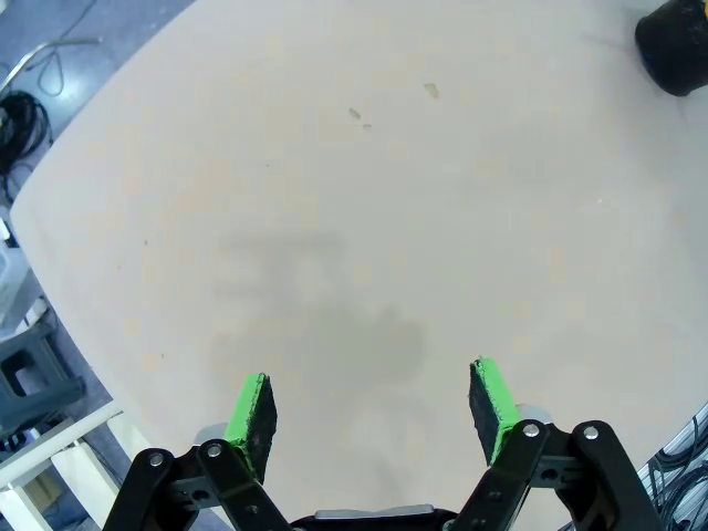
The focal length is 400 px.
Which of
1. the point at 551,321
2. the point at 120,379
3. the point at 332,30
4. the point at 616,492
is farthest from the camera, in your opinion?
the point at 120,379

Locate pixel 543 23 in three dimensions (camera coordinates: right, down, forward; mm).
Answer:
(150, -196, 249)

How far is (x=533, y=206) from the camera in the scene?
27.0cm

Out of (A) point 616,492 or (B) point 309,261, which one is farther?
(B) point 309,261

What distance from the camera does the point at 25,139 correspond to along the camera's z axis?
113.6 centimetres

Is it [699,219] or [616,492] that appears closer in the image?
[616,492]

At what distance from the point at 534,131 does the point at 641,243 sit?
0.424 ft

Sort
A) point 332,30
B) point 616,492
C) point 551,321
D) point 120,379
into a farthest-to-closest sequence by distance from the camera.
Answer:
point 120,379
point 551,321
point 332,30
point 616,492

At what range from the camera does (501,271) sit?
0.277 m

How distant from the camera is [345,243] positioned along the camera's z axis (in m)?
0.280

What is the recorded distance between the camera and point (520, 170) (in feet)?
0.877

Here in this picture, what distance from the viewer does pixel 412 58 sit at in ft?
0.854

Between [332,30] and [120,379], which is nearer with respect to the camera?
[332,30]

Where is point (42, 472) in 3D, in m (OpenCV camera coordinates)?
(-1.398, 0.906, 1.236)

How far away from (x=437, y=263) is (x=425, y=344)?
0.060 m

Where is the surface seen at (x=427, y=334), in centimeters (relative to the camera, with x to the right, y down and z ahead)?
(5.4, 4.6, 28.6)

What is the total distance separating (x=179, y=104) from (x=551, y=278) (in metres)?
0.313

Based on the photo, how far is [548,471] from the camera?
9.2 centimetres

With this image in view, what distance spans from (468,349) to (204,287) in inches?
8.02

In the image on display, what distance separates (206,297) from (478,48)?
10.95 inches

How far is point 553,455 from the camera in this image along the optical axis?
89 mm

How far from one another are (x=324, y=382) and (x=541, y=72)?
0.950 feet

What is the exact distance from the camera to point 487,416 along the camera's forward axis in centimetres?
11.7
